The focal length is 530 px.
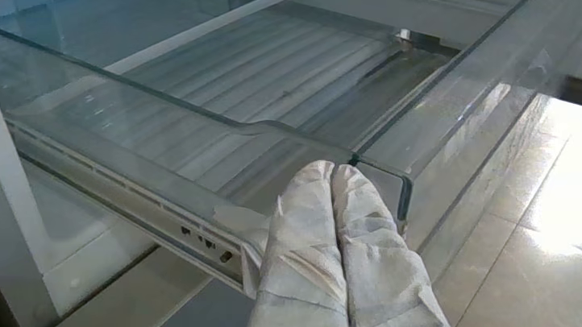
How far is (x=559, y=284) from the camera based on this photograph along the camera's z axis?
4.465ft

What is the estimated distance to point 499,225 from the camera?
1507 mm

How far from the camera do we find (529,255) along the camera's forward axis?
1.432 metres

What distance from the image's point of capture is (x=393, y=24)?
64.4 cm

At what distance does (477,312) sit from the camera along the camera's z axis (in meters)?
1.288

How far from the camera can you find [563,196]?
1607 millimetres

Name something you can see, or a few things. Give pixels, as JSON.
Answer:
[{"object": "drawer", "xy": [481, 96]}]
